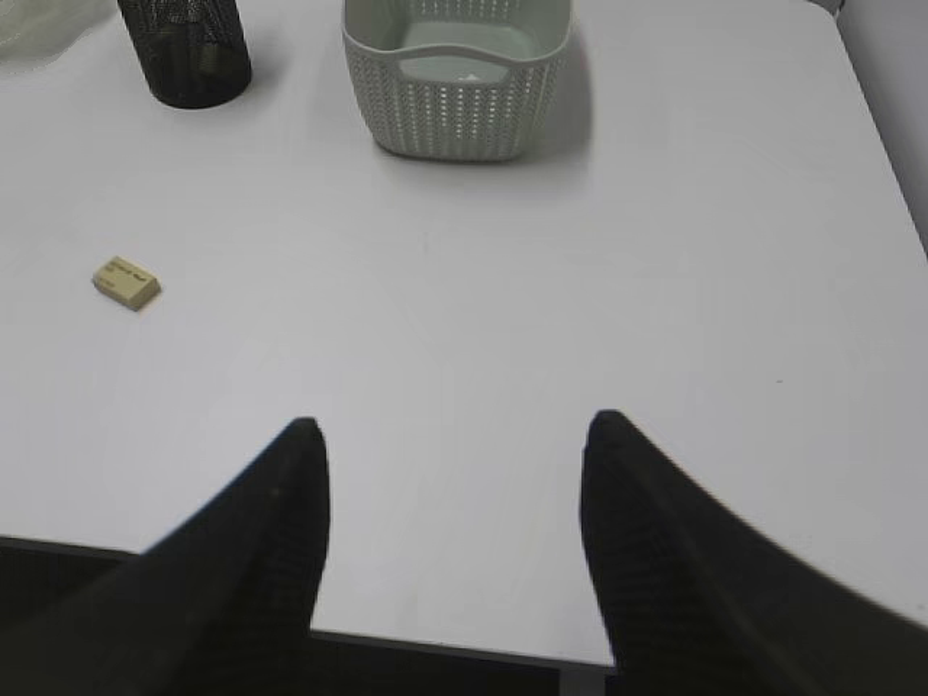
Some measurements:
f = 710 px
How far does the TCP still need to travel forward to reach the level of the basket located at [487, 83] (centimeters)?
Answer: 35.0 centimeters from the fingertips.
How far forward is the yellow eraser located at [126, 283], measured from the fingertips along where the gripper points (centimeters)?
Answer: It's 28.3 centimeters.
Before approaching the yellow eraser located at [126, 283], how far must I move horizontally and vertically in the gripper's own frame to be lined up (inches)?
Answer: It's 7.2 inches to the left and 2.9 inches down in the gripper's frame.
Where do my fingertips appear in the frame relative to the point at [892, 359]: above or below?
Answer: The fingertips appear below the point at [892, 359] in the frame.
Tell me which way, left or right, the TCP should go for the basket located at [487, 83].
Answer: The answer is right.
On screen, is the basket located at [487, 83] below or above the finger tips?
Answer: The basket located at [487, 83] appears above the finger tips in the shot.
